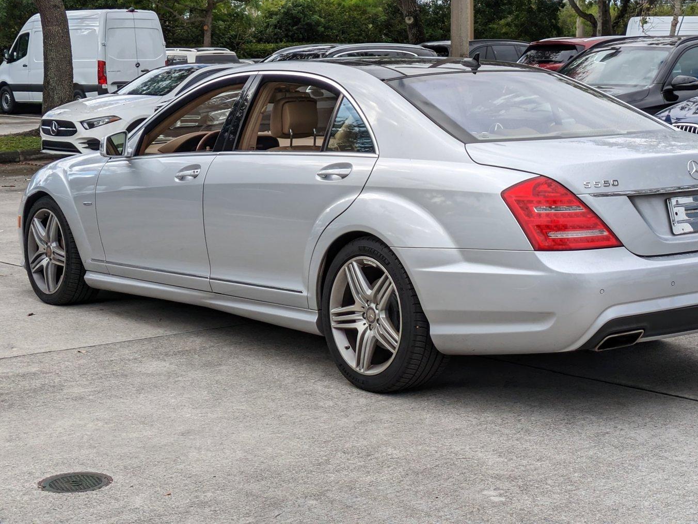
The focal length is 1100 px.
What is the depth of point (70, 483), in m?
3.811
